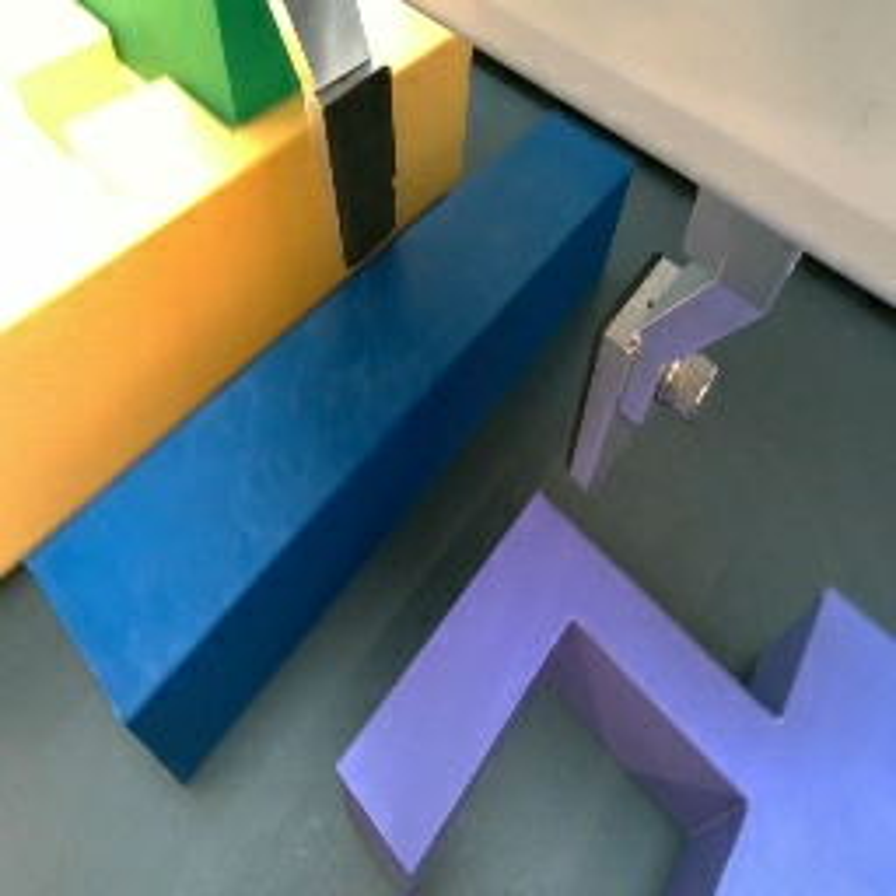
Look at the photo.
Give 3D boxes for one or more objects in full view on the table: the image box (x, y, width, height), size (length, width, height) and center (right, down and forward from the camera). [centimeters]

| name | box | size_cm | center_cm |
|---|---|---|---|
| blue rectangular block | [28, 116, 602, 664] | [19.5, 3.8, 3.7] | [-1.0, -1.7, 16.6] |

